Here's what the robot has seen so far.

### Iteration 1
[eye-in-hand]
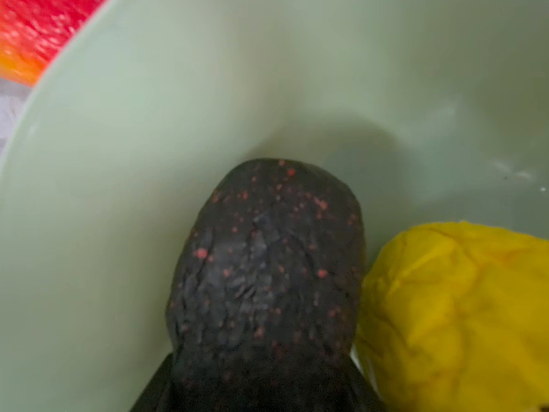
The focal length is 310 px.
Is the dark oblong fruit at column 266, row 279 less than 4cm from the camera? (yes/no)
No


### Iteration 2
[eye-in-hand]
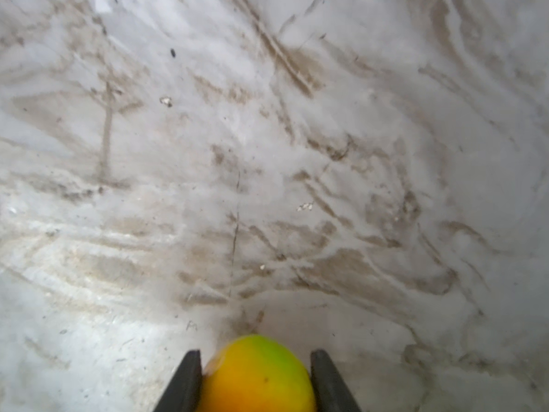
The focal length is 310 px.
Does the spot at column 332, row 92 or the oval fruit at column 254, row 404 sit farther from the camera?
The spot at column 332, row 92


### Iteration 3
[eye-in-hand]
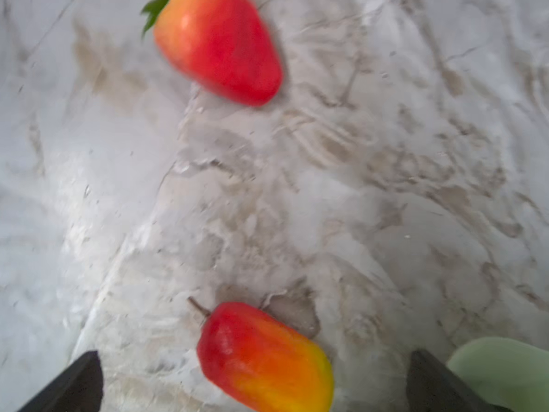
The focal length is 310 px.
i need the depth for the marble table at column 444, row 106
Around 22.1cm

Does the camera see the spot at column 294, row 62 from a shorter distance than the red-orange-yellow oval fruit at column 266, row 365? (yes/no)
No

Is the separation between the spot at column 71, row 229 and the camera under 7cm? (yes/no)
No


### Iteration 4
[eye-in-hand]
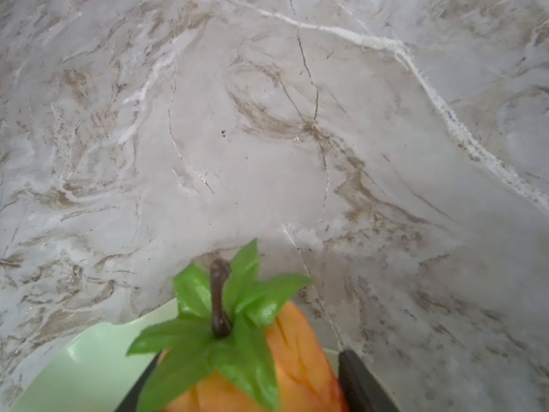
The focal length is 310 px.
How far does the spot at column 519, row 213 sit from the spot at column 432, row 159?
Around 5.5cm

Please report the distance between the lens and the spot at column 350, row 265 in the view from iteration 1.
Around 7.4cm

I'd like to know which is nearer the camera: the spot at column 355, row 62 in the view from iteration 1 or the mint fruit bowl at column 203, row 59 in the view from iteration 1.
The mint fruit bowl at column 203, row 59 in the view from iteration 1

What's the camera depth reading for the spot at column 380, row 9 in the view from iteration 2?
Around 12.0cm

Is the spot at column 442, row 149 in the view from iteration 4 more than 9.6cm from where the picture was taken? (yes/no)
Yes

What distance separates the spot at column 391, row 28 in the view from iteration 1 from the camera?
Around 7.4cm

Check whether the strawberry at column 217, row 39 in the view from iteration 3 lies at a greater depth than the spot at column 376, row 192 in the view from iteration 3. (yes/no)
No

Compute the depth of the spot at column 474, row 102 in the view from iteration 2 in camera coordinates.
Around 13.4cm

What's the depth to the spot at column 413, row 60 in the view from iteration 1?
Around 8.4cm

